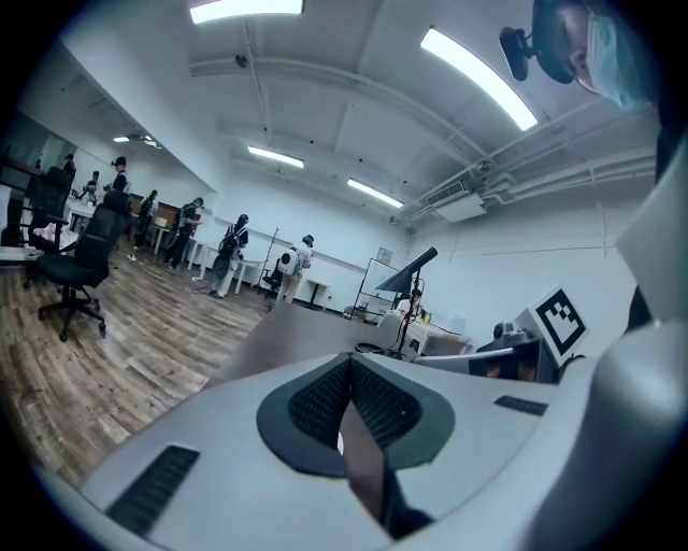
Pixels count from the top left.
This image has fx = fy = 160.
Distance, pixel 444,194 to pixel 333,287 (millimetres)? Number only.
3273

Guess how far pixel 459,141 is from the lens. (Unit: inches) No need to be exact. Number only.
66

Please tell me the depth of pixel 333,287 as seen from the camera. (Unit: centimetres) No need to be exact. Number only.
426

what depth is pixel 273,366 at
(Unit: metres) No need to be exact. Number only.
0.36

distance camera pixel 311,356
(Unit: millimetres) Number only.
481

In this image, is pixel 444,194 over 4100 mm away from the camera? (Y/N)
N

